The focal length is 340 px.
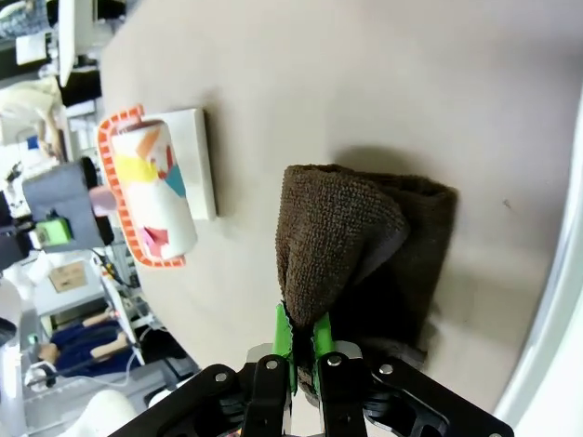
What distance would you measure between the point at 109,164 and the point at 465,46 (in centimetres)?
25.5

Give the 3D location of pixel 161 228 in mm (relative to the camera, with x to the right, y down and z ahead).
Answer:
(-101, 7, 251)

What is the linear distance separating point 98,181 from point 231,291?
0.591 ft

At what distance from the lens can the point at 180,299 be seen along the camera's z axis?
52.5 centimetres

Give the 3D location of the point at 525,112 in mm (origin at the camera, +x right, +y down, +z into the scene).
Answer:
(95, -43, 110)

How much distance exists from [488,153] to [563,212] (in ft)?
0.137

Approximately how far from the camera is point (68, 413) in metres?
2.939

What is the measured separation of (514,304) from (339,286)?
0.087 m

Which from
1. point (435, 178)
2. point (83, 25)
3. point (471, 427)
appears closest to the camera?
point (471, 427)

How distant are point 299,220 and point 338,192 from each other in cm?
1.9

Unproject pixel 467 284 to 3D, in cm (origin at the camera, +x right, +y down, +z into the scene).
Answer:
(8.7, 3.2, 15.1)

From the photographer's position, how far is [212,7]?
0.250 m

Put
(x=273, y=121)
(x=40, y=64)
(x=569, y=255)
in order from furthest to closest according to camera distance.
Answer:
(x=40, y=64) → (x=273, y=121) → (x=569, y=255)

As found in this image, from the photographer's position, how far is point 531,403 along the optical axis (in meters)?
0.123

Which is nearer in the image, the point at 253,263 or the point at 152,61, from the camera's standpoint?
the point at 253,263

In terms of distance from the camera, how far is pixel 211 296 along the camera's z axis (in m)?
0.411

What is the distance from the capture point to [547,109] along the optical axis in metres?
0.102

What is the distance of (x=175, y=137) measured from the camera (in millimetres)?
310

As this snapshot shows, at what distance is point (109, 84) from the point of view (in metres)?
0.579

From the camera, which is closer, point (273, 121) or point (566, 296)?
point (566, 296)

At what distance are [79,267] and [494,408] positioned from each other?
290.1 centimetres

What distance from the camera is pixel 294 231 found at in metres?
0.134
